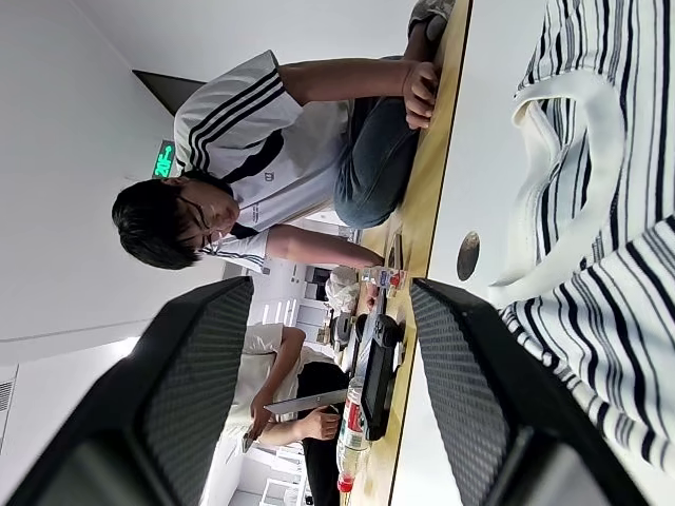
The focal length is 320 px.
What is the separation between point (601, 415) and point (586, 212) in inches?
3.69

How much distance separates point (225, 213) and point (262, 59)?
14.29 inches

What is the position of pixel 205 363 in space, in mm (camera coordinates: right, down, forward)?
(-30, 21, 71)

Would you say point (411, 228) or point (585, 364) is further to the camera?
point (411, 228)

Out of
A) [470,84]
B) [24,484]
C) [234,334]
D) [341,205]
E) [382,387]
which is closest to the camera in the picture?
[24,484]

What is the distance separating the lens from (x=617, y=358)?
129 millimetres

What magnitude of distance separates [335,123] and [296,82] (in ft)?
0.562

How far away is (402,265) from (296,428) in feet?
2.733

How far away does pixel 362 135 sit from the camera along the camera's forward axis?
0.786 m

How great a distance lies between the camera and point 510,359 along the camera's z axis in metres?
0.061

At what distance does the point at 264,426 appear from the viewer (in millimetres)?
1212

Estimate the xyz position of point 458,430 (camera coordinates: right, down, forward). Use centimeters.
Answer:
(2.7, 3.6, 7.2)

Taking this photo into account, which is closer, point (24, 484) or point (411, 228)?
point (24, 484)

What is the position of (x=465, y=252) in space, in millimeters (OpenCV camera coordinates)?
(131, -19, 330)

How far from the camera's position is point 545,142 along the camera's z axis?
0.204 metres

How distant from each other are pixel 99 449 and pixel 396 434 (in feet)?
1.590

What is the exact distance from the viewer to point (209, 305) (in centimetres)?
7.3

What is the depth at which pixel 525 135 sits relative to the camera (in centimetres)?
22.9

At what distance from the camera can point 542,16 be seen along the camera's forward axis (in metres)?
0.261

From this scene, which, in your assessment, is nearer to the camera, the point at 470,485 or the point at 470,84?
the point at 470,485

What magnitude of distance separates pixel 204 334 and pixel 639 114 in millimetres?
196

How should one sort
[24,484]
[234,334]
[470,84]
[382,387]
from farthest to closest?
[382,387] → [470,84] → [234,334] → [24,484]

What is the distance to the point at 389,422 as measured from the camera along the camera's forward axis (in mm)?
515
